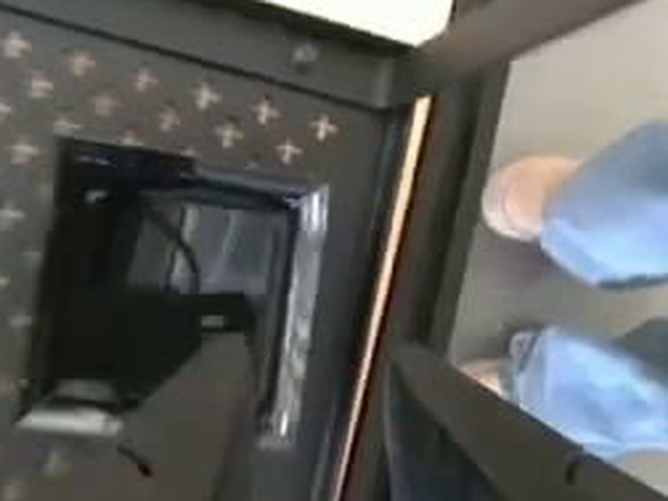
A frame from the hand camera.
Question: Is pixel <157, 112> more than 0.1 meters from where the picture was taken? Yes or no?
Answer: Yes.

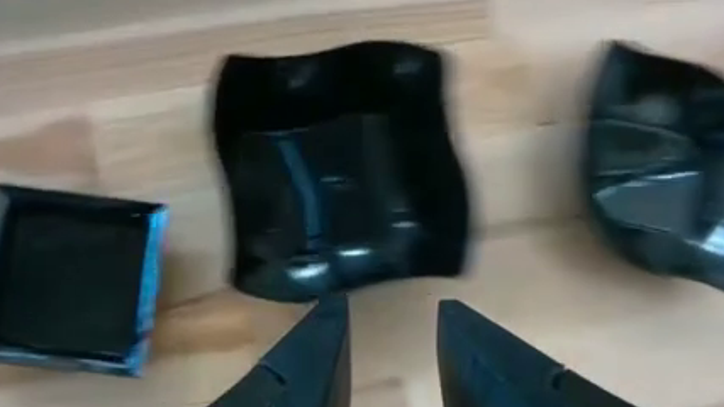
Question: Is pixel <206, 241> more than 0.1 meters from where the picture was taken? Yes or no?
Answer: Yes.

